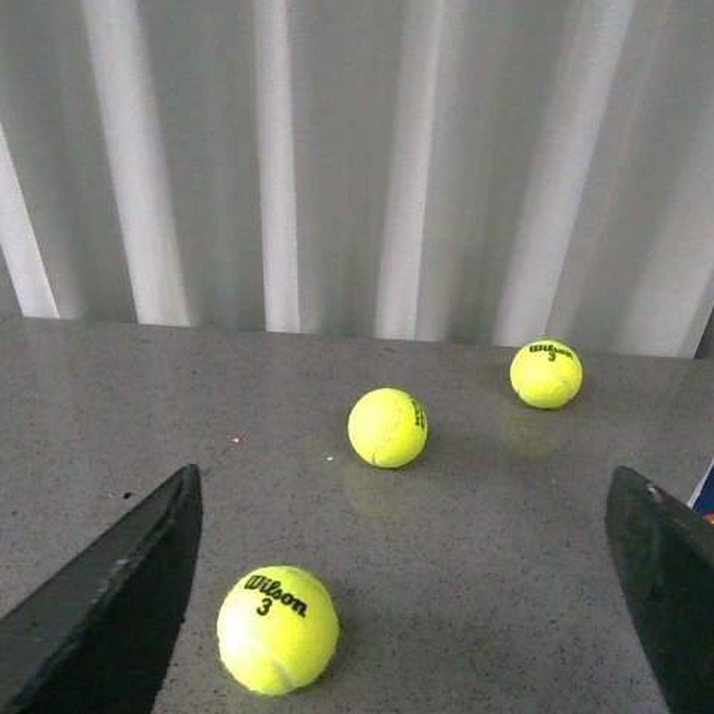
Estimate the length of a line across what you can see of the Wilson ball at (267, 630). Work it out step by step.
Real size: about 6.9 cm
Endpoints: (216, 630), (339, 630)
Apparent size = 339 - 216 = 123 px
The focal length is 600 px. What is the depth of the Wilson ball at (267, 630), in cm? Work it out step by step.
Distance = focal length * real size / apparent size = 600 * 6.9 / 123 = 33.7 cm
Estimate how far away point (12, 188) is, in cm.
62.2
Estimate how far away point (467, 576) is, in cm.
41.6
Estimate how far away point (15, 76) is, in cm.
57.4
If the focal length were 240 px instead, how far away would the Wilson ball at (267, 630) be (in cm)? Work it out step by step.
Distance = focal length * real size / apparent size = 240 * 6.9 / 123 = 13.5 cm
